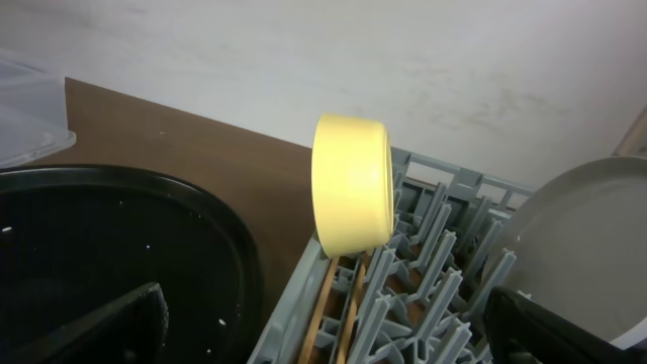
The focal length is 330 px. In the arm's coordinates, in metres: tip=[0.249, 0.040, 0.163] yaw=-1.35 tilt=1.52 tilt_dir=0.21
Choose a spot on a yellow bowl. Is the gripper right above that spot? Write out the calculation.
Yellow bowl: pixel (352, 182)
Going straight down, the gripper lands: below the image
Gap right in the image ≈ 0.022 m
Gap up in the image ≈ 0.110 m
Image right, in the arm's axes = (cos(yaw), sin(yaw)) = (cos(-1.35), sin(-1.35)) = (0.219, -0.976)
Image up, in the arm's axes = (-sin(yaw), cos(yaw)) = (0.976, 0.219)
Move = gap right * image right + gap up * image up = 0.022 * (0.219, -0.976) + 0.110 * (0.976, 0.219) = (0.112, 0.003) m
Goal = tip + move = (0.249, 0.040) + (0.112, 0.003) = (0.361, 0.043) m
Distance to move = sqrt(0.112^2 + 0.003^2) = 0.112 m
Lined up (within 0.02 m)? 0.112 >= 0.02, so no
